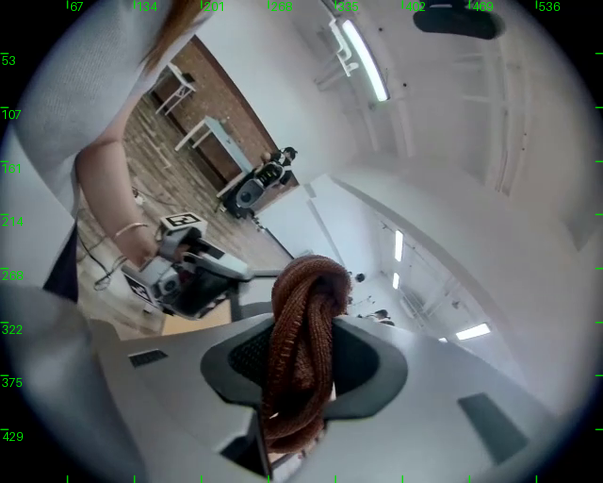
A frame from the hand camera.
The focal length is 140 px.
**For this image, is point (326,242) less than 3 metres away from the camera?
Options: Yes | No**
No

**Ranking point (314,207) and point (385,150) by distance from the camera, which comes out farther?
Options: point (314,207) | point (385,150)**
point (314,207)

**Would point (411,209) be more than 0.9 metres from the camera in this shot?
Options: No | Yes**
Yes

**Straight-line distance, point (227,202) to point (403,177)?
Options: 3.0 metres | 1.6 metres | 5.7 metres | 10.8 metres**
3.0 metres

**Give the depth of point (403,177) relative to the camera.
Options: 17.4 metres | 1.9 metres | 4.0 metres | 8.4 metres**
1.9 metres

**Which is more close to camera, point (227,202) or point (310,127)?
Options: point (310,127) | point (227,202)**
point (227,202)

